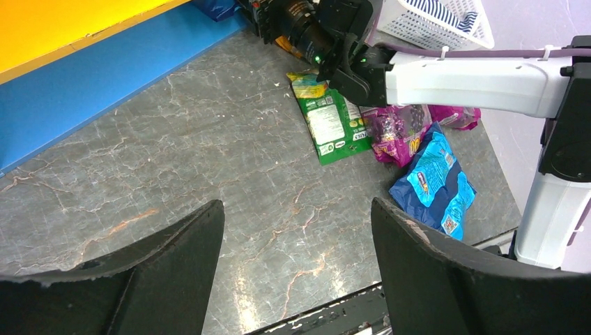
The left-right offset of the smaller green packet at 331,114 with respect to the end effector is 5.6cm to the right.
The left-right offset of the yellow board at 48,28 with respect to the end effector is 19.4cm to the left.
The left-right offset of the purple candy bag at 396,125 with respect to the end effector is 17.0cm to the right.
The approach-axis offset between the TCP and the purple candy bag at 396,125 is 30.4cm.
